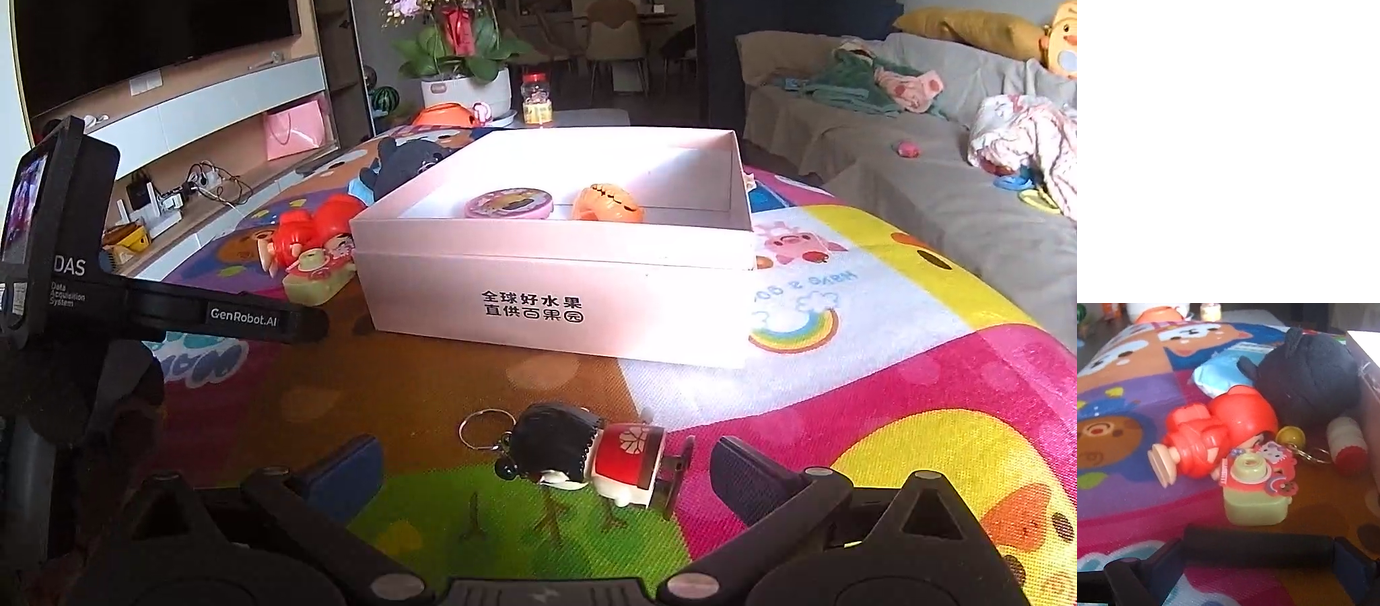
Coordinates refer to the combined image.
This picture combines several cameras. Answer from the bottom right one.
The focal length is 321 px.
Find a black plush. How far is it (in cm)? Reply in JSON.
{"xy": [1306, 385], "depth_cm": 21.5}
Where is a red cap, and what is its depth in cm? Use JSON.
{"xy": [1351, 461], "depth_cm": 20.6}
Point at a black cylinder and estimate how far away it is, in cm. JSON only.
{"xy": [1258, 547], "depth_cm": 14.7}
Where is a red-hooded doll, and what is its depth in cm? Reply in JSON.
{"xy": [1212, 440], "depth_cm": 19.0}
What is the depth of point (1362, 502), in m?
0.193
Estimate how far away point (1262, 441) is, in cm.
21.1
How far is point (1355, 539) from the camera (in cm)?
17.1
